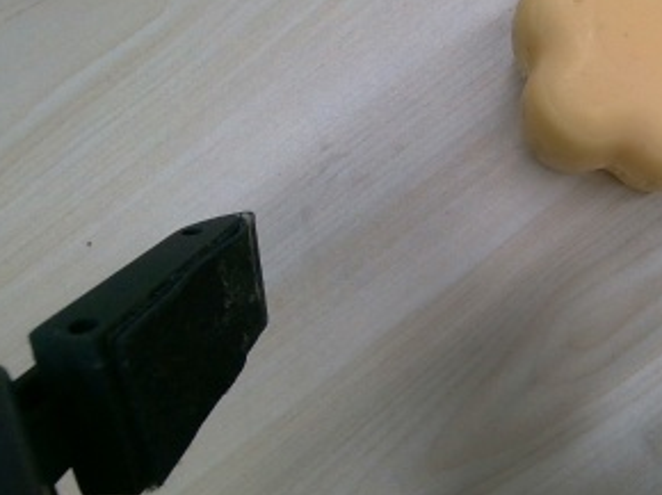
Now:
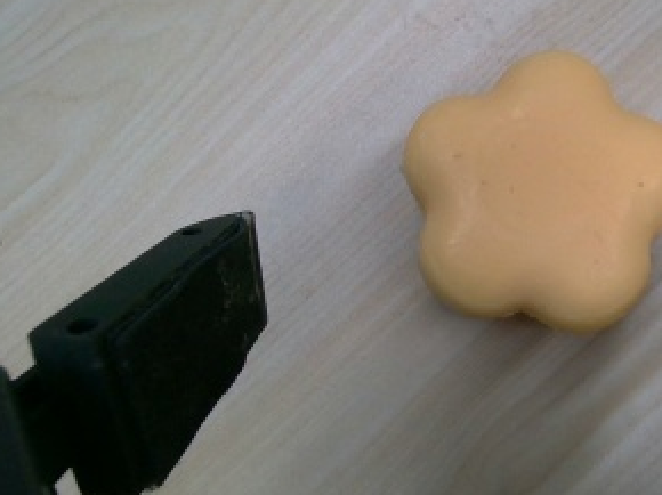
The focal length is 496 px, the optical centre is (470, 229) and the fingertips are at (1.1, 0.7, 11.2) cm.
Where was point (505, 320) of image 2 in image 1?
[592, 180]
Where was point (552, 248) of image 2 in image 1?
[659, 90]
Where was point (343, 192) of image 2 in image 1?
[440, 59]
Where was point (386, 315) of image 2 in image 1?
[472, 175]
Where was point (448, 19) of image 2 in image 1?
out of view
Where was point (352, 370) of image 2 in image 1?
[435, 222]
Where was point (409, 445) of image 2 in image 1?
[485, 294]
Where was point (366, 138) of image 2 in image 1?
[465, 11]
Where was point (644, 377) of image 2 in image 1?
out of view
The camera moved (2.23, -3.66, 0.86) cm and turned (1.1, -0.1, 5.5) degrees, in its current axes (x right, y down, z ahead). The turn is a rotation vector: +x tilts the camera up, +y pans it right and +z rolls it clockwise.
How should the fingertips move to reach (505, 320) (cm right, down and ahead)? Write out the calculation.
Same point in image 1: (592, 180)
Lens distortion: small
With the camera's turn undone = (592, 180) rotated by (-1.1, 0.1, -5.5) degrees = (588, 178)
Shift in y = 178 - 320 = -142 px
Pixels from centre = 178 - 229 = -51 px
Depth = (focal length × move down - pixels from centre × move ahead) / shift = (496 × (-3.66) - (-51) × 0.86) / (-142) = (-1815.36 - (-43.86)) / (-142) = -1771.5 / (-142) = 12.5 cm
Right of the camera = (x - centre x) × depth / focal length = (505 - 470) × 12.5 / 496 = 0.9 cm
Down from the camera = (y - centre y) × depth / focal length = (320 - 229) × 12.5 / 496 = 2.3 cm
From the fingertips = (right, down, depth) - fingertips = (0.9, 2.3, 12.5) - (1.1, 0.7, 11.2) = (-0.2, 1.6, 1.3) cm
If I closed now, would that point be between the fingertips? no
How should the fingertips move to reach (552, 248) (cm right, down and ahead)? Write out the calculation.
Same point in image 1: (659, 90)
Lens distortion: small
With the camera's turn undone = (659, 90) rotated by (-1.1, 0.1, -5.5) degrees = (645, 83)
Shift in y = 83 - 248 = -165 px
Pixels from centre = 83 - 229 = -146 px
Depth = (focal length × move down - pixels from centre × move ahead) / shift = (496 × (-3.66) - (-146) × 0.86) / (-165) = (-1815.36 - (-125.56)) / (-165) = -1689.8 / (-165) = 10.2 cm
Right of the camera = (x - centre x) × depth / focal length = (552 - 470) × 10.2 / 496 = 1.7 cm
Down from the camera = (y - centre y) × depth / focal length = (248 - 229) × 10.2 / 496 = 0.4 cm
From the fingertips = (right, down, depth) - fingertips = (1.7, 0.4, 10.2) - (1.1, 0.7, 11.2) = (0.6, -0.3, -1.0) cm
If I closed now, would that point be between the fingertips? yes
